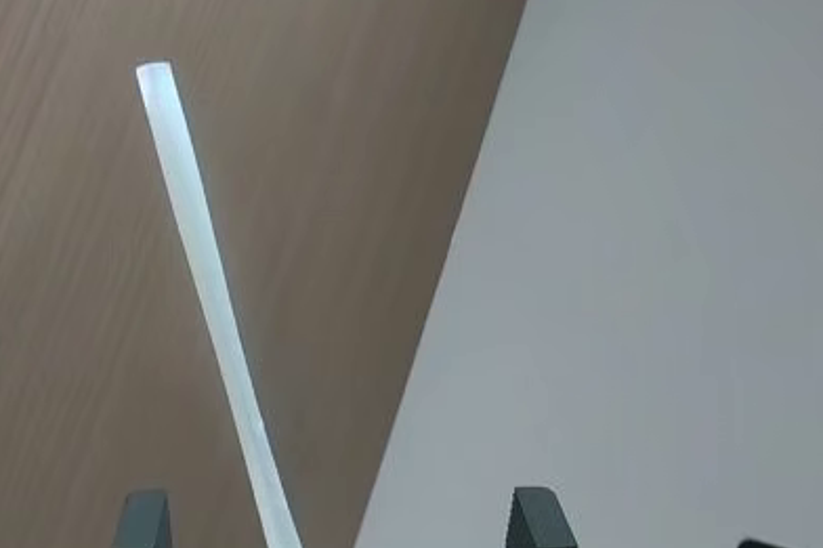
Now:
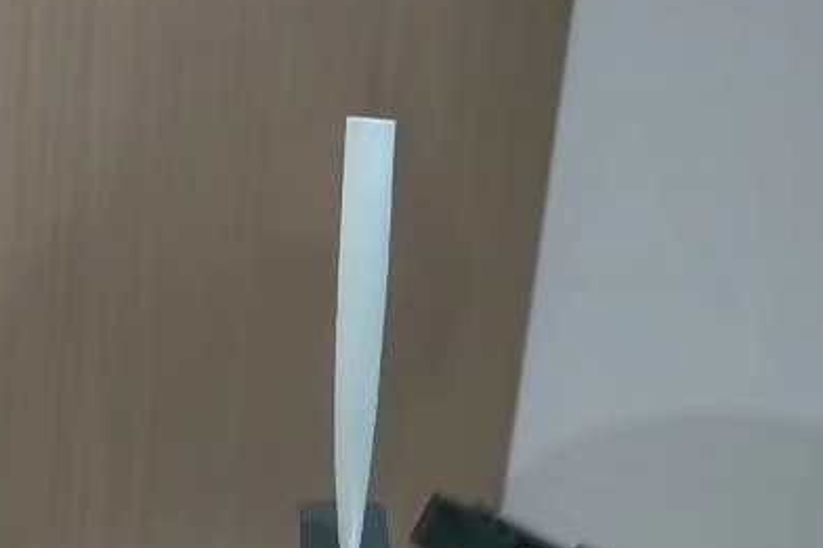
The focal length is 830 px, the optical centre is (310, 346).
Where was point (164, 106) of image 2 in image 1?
[82, 206]
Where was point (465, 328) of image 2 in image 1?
[303, 510]
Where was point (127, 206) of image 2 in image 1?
[17, 289]
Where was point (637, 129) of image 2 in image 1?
[489, 360]
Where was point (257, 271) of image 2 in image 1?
[124, 394]
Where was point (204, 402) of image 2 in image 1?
[36, 514]
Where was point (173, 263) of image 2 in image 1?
[46, 359]
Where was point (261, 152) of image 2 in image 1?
[158, 279]
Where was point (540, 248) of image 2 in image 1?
[385, 452]
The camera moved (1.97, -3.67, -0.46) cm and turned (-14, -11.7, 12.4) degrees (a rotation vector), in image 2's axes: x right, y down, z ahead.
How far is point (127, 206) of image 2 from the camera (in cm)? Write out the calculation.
In image 1: (17, 289)
Lens distortion: small
With the camera's turn undone = (17, 289) rotated by (14, 11.7, -12.4) degrees = (162, 134)
Parallax in y = 134 − 206 = -72 px
Pixels from centre = 134 − 346 = -212 px
Depth = (focal length × move down − pixels from centre × move ahead) ÷ parallax = (830 × (-3.67) − (-212) × (-0.46)) ÷ (-72) = (-3046.1 − 97.52) ÷ (-72) = -3143.62 ÷ (-72) = 43.7 cm
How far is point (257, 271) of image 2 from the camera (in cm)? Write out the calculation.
In image 1: (124, 394)
Lens distortion: small
With the camera's turn undone = (124, 394) rotated by (14, 11.7, -12.4) degrees = (287, 212)
Parallax in y = 212 − 271 = -59 px
Pixels from centre = 212 − 346 = -134 px
Depth = (focal length × move down − pixels from centre × move ahead) ÷ parallax = (830 × (-3.67) − (-134) × (-0.46)) ÷ (-59) = (-3046.1 − 61.64) ÷ (-59) = -3107.74 ÷ (-59) = 52.7 cm
